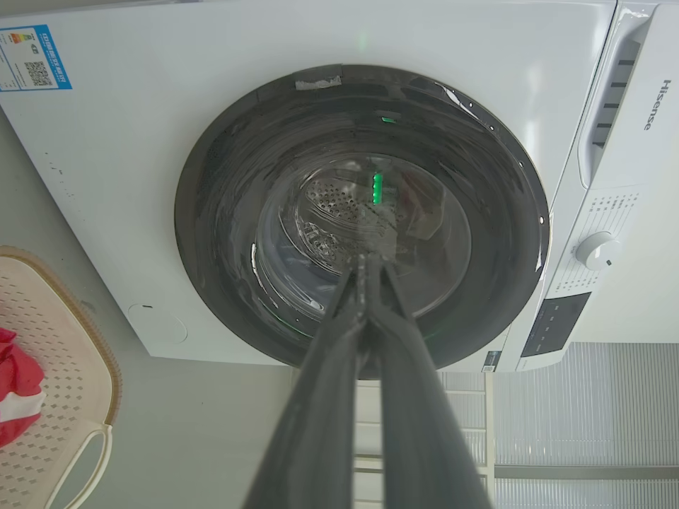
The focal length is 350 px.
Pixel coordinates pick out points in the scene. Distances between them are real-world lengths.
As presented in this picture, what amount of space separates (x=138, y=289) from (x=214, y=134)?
35.7cm

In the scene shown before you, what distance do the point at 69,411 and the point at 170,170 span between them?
0.354m

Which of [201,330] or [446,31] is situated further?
[201,330]

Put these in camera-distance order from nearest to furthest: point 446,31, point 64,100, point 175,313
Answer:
point 446,31, point 64,100, point 175,313

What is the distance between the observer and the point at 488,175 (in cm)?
37.1

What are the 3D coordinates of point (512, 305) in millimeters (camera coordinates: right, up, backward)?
(242, -72, -466)

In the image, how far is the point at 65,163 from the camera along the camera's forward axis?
497 mm

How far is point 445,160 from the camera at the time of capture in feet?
1.225

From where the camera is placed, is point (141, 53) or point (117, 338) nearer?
point (141, 53)

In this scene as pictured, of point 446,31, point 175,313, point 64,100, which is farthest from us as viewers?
point 175,313

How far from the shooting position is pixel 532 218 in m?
0.386

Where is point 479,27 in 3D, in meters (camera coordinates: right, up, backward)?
(0.133, 0.219, -0.310)

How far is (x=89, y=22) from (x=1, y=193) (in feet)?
0.855

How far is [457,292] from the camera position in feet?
1.684

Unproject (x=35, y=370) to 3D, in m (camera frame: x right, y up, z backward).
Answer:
(-0.398, -0.153, -0.480)

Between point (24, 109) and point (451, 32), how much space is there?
0.533m

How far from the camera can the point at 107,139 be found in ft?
1.513

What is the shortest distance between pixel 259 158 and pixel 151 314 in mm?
419

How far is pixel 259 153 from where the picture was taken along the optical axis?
39.9cm

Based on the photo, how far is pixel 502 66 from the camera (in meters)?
0.323

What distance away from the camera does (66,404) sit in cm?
49.4

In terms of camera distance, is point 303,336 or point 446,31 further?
point 303,336

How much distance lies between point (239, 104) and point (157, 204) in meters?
0.211
